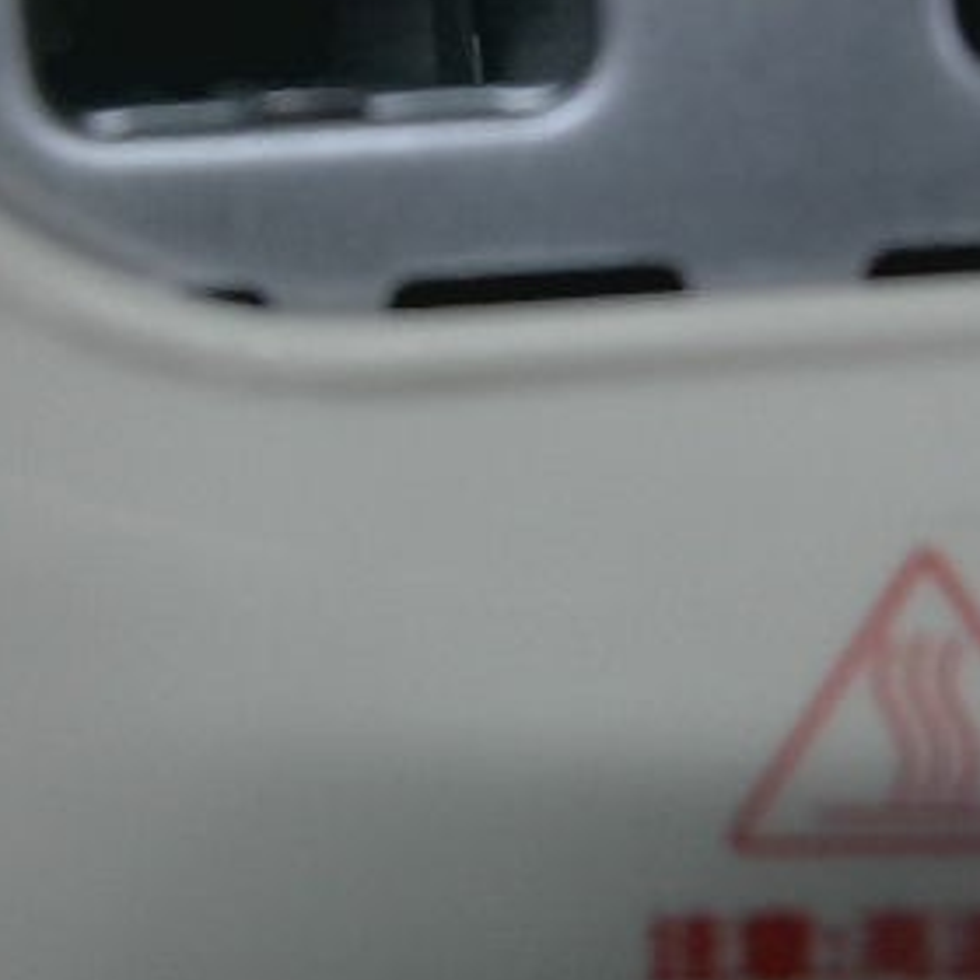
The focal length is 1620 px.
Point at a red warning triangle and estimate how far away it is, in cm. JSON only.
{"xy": [925, 747], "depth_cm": 7.3}
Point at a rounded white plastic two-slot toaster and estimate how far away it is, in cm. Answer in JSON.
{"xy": [621, 365], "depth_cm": 7.1}
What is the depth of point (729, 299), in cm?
7.4
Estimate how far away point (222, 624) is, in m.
0.072
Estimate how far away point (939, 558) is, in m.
0.072
